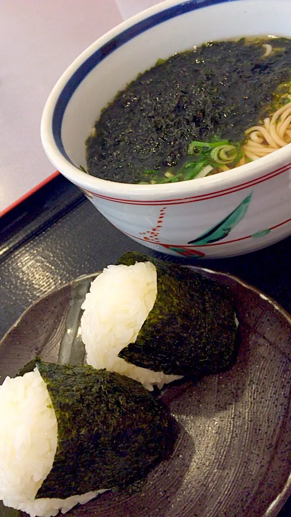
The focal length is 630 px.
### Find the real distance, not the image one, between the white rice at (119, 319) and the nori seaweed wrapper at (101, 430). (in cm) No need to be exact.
6 cm.

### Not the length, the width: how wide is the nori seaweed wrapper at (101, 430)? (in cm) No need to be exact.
6 cm.

